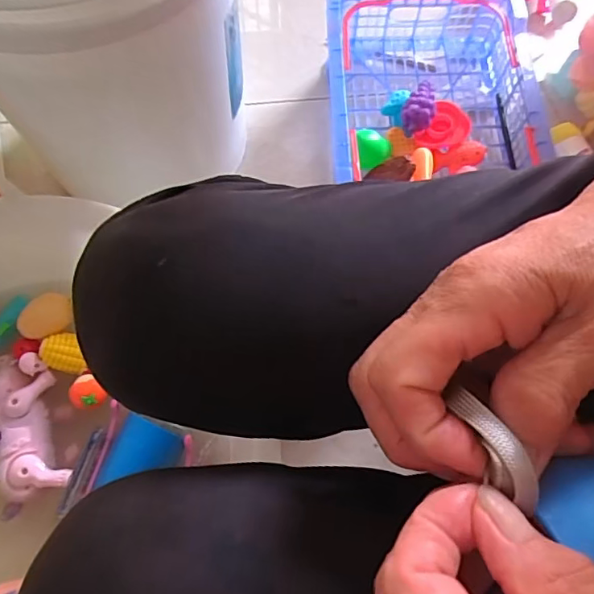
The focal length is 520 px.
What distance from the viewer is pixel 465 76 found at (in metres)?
0.708

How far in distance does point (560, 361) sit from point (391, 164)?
491 mm

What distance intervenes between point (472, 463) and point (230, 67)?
48.5 cm

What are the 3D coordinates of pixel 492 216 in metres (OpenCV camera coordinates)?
(0.088, -0.036, 0.235)

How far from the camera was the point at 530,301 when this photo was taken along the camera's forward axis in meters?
0.160

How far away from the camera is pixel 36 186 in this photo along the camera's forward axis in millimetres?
681

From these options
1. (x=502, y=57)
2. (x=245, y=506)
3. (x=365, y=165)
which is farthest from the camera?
(x=502, y=57)

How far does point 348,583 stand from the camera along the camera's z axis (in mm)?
178

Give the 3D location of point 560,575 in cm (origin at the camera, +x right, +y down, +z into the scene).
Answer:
(6.8, 7.2, 13.5)

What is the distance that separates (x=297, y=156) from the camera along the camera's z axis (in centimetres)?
69.6

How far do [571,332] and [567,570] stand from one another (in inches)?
2.60

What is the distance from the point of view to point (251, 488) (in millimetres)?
204

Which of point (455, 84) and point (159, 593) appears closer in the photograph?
point (159, 593)

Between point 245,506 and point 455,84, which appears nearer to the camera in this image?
point 245,506

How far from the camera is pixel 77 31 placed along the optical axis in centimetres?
37.9

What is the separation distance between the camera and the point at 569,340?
159 mm

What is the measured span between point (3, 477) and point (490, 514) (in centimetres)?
49.7

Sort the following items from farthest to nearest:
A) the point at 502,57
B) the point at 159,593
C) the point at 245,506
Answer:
the point at 502,57, the point at 245,506, the point at 159,593

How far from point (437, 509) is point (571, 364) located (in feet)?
0.193

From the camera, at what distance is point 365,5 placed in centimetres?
66.8

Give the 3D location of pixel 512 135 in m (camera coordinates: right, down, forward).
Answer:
(0.269, -0.202, 0.654)

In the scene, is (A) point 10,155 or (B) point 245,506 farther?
(A) point 10,155
